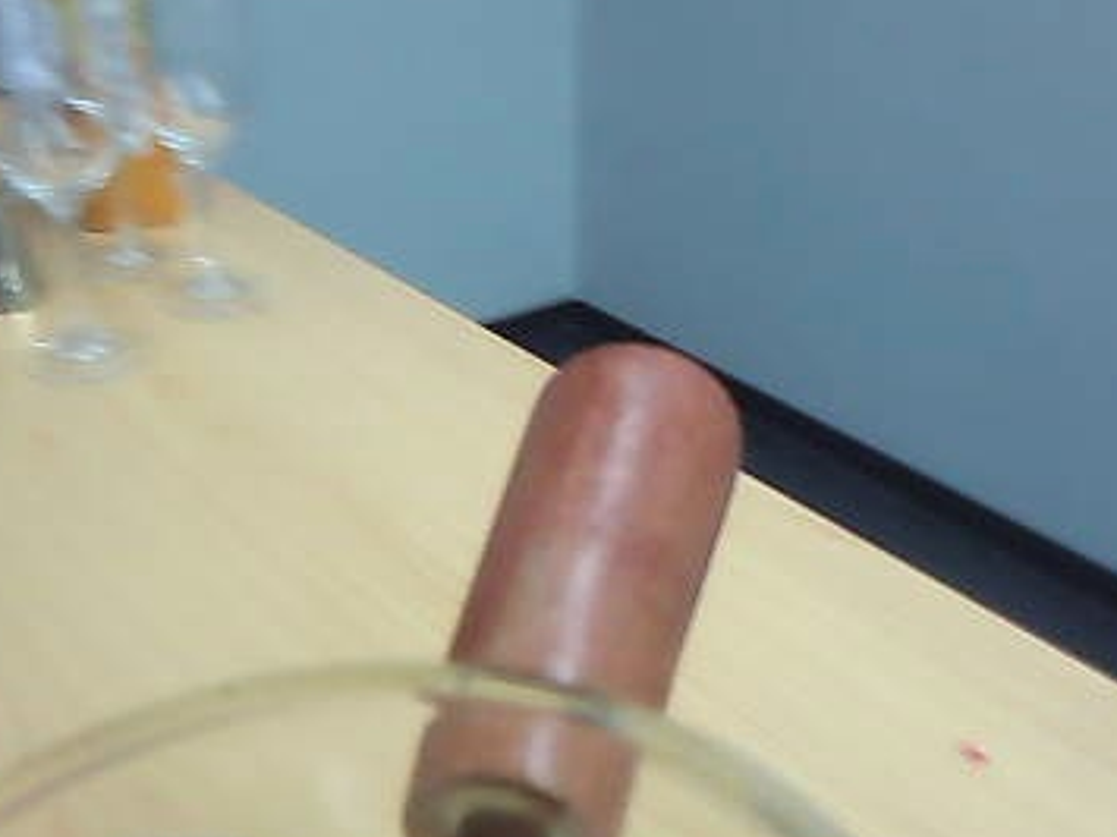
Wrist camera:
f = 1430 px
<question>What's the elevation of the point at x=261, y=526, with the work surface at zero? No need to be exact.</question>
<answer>around 0 cm</answer>
